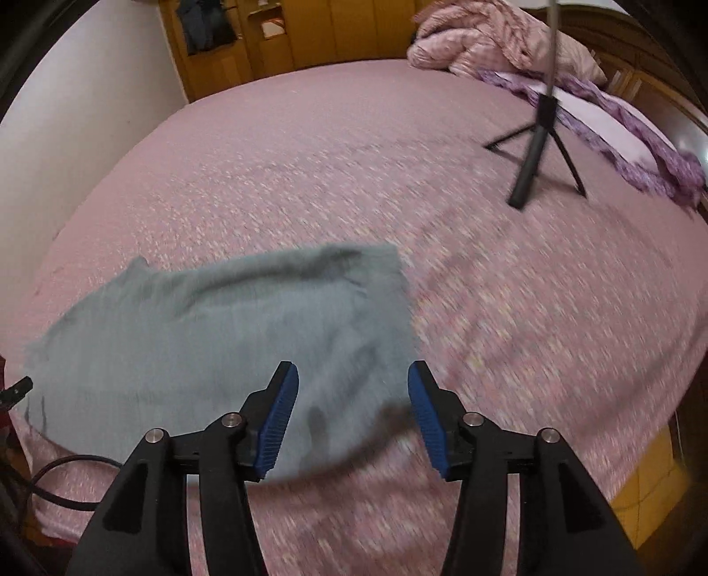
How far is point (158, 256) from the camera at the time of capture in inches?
10.38

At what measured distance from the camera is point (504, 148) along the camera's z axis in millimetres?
341

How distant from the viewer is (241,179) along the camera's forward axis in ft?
1.10

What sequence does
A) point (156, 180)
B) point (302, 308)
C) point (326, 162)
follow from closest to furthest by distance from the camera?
1. point (302, 308)
2. point (326, 162)
3. point (156, 180)

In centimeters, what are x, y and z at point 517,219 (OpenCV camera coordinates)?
(17.2, -8.2, 24.2)

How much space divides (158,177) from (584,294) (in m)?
0.71

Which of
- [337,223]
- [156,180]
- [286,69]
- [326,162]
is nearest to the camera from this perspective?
[337,223]

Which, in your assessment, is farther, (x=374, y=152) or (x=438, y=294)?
(x=374, y=152)

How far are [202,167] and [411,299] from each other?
436mm

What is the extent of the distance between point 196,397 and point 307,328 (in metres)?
0.10

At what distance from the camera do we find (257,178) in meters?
0.33

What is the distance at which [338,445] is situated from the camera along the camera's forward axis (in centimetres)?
14.3

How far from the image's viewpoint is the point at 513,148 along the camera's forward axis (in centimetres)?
34.2

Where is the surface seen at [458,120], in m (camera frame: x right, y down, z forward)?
(0.197, -0.333, 0.410)

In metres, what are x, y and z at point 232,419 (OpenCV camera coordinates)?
(-0.039, 0.039, 0.075)

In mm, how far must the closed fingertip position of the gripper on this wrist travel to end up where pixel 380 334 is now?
48

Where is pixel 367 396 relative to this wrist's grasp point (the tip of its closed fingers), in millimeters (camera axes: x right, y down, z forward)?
(7, 23, 26)

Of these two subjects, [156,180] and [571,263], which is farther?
[156,180]

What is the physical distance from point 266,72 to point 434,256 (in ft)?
10.11

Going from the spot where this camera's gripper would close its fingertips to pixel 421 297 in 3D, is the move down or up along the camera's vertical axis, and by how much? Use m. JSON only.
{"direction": "up", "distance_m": 0.036}

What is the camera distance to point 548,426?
0.434ft

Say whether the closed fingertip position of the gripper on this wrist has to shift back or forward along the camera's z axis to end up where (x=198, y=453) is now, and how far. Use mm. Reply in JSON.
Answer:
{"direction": "back", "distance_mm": 71}

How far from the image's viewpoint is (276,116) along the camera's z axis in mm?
502

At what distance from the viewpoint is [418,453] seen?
138 mm

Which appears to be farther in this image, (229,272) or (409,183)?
(409,183)

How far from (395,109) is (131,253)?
0.54 metres

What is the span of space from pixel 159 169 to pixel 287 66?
2492 mm
